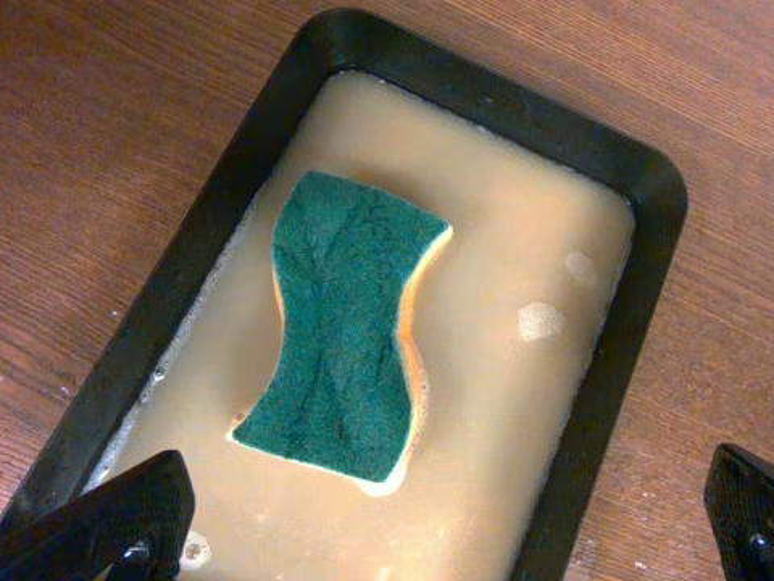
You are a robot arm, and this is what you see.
Looking down the gripper's axis, the fingertips are behind the green waisted sponge at x=334, y=418 by 8.9 centimetres.
The alignment correction needed for the small tray at x=345, y=41 in the tool frame is 5.1 centimetres left and 7.0 centimetres up.
The axial distance from the jaws to the small tray at x=345, y=41 is 20.8 centimetres.
The side-to-side move that centers the gripper on the green waisted sponge at x=334, y=418 is 4.4 centimetres left.
